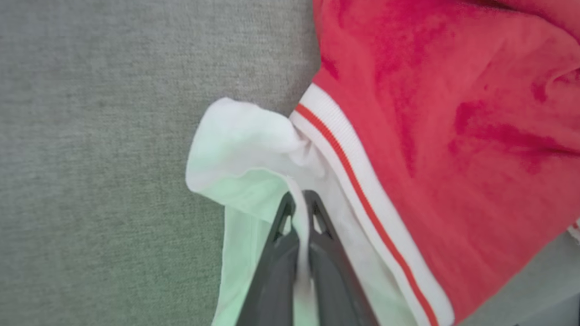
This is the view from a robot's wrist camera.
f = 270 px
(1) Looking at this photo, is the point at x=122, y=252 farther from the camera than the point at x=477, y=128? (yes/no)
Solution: no
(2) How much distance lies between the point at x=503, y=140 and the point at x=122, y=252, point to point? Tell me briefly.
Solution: Close to 191 mm.
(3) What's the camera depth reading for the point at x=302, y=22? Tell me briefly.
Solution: 124 mm or so.
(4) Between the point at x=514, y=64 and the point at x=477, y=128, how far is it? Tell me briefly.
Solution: 46 mm or so.
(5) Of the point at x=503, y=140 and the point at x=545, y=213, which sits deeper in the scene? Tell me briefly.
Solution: The point at x=503, y=140 is farther.
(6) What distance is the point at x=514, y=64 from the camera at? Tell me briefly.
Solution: Looks like 144 mm.
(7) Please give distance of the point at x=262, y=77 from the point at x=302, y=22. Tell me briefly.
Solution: Around 33 mm, point to point.
